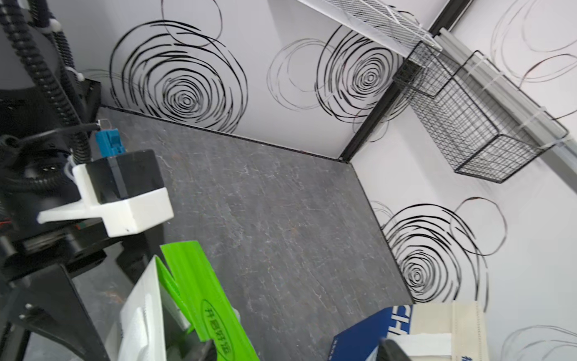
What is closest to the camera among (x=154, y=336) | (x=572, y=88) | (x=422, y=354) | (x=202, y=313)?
(x=154, y=336)

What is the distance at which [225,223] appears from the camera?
56.7 cm

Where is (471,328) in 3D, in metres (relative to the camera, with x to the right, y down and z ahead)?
(0.212, 0.159, 0.309)

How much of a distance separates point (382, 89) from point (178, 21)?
22.29 inches

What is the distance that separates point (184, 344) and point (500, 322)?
63.2cm

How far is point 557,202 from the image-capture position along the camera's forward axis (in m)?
0.493

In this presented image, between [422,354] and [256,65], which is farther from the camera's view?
[256,65]

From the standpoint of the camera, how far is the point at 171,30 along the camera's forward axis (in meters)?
0.619

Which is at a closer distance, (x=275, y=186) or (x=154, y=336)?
(x=154, y=336)

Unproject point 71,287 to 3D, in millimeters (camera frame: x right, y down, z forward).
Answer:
(-145, 67, 189)

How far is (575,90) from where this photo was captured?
1.613ft

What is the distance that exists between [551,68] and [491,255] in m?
0.359

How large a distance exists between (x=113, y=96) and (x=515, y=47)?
2.965 ft

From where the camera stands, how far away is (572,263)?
0.463m

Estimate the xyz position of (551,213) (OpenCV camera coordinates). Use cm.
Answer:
(48.5, 5.6, 49.7)

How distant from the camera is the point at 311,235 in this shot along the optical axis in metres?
0.651

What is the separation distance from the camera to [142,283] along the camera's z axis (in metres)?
0.197

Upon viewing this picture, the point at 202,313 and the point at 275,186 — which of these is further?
the point at 275,186

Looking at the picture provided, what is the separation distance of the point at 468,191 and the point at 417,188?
5.24 inches

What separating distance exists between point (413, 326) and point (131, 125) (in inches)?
25.14

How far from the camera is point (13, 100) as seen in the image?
0.170m

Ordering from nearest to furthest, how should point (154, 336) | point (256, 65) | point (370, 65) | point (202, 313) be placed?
point (154, 336)
point (202, 313)
point (256, 65)
point (370, 65)

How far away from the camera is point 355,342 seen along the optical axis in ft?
1.359
